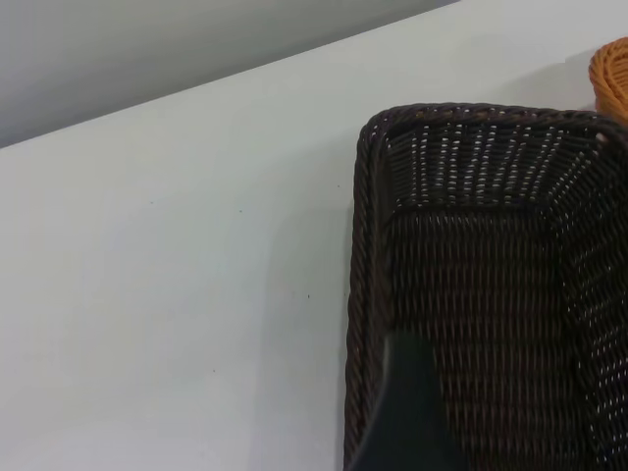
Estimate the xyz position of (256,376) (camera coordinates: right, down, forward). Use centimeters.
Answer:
(-4.8, 10.2, 45.9)

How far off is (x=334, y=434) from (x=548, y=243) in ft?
0.793

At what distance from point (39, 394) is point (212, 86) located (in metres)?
0.334

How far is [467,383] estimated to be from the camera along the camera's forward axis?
456 millimetres

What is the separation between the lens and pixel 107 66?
64.8 cm

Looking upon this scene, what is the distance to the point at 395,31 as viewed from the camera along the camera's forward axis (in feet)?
2.181

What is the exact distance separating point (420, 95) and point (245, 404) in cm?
35.8

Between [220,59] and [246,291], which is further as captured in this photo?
[220,59]

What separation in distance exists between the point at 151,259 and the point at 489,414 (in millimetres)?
450

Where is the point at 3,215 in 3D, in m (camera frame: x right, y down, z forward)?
(-0.278, -0.024, 0.533)

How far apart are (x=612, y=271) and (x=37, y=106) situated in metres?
0.585

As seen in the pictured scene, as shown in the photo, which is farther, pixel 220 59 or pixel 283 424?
pixel 220 59

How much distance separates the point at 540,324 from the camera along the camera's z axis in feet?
1.571

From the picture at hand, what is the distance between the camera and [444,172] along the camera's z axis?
0.510 m

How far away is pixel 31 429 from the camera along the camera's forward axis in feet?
1.426

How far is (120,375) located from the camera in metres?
0.458

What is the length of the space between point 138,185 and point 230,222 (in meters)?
0.094

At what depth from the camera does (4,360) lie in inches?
18.20

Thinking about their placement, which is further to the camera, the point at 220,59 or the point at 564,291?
the point at 220,59

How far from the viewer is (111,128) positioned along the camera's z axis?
58.8cm

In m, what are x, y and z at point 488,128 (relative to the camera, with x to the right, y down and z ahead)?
(0.131, -0.090, 0.472)
